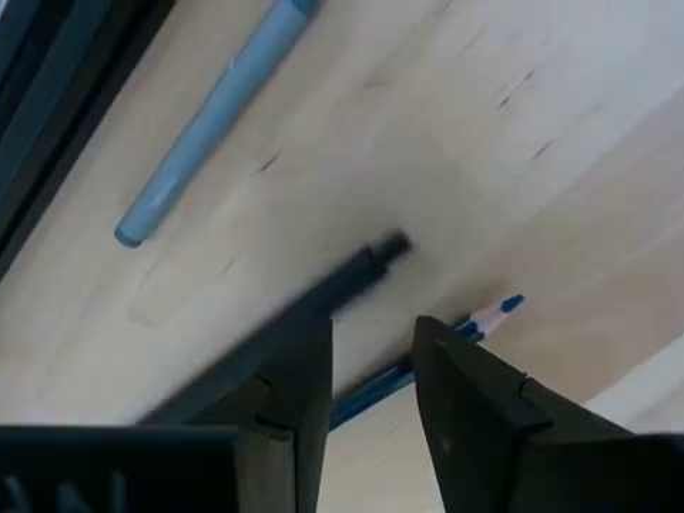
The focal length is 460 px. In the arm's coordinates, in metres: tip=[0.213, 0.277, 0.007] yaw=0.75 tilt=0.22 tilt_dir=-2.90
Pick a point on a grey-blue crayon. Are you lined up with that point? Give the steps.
Grey-blue crayon: pixel (282, 23)
Where the gripper would land: (381, 318)
Gap right in the picture ≈ -0.022 m
Gap up in the picture ≈ 0.071 m
Picture right, in the arm's axes = (cos(yaw), sin(yaw)) = (cos(0.75), sin(0.75)) = (0.732, 0.682)
Picture up, in the arm's axes = (-sin(yaw), cos(yaw)) = (-0.682, 0.732)
Move = gap right × picture right + gap up × picture up = -0.022 × (0.732, 0.682) + 0.071 × (-0.682, 0.732) = (-0.065, 0.037) m
New position = tip + move = (0.213, 0.277) + (-0.065, 0.037) = (0.148, 0.314) m
Distance to move = √((-0.065)² + 0.037²) = 0.075 m
Lined up (within 0.02 m)? 0.075 ≥ 0.02, so no
